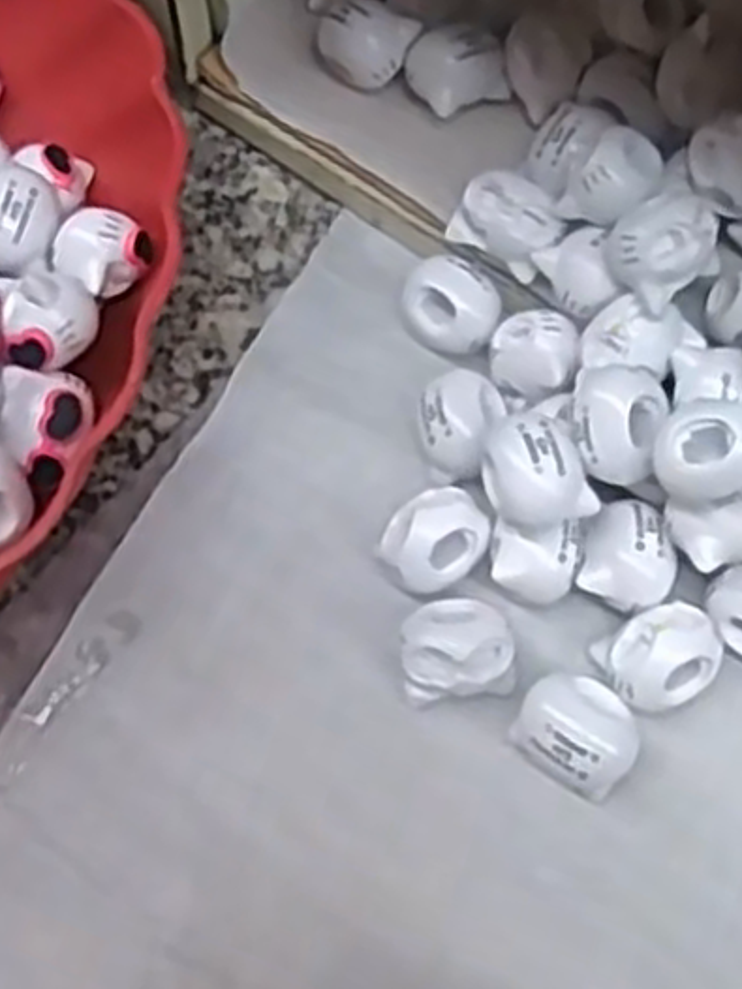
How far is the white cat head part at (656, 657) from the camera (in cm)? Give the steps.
Edge pixels: (611, 688), (711, 620)
Physical size ≈ 2.7 cm
Size in pixels = √((711 - 611)² + (688 - 620)²) = 121 px
Focal length ≈ 1330 px
Distance from the camera = focal length × physical size / size in pixels = 1330 × 2.7 / 121 = 29.7 cm
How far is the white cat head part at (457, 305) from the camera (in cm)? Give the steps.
Edge pixels: (399, 304), (501, 304)
Physical size ≈ 2.5 cm
Size in pixels = 501 - 399 = 102 px
Distance from the camera = focal length × physical size / size in pixels = 1330 × 2.5 / 102 = 32.6 cm
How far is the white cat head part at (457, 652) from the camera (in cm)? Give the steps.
Edge pixels: (399, 652), (515, 652)
Physical size ≈ 2.5 cm
Size in pixels = 515 - 399 = 116 px
Distance from the camera = focal length × physical size / size in pixels = 1330 × 2.5 / 116 = 28.7 cm
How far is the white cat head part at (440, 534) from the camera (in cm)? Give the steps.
Edge pixels: (393, 575), (477, 504)
Physical size ≈ 2.5 cm
Size in pixels = √((477 - 393)² + (575 - 504)²) = 110 px
Distance from the camera = focal length × physical size / size in pixels = 1330 × 2.5 / 110 = 30.2 cm
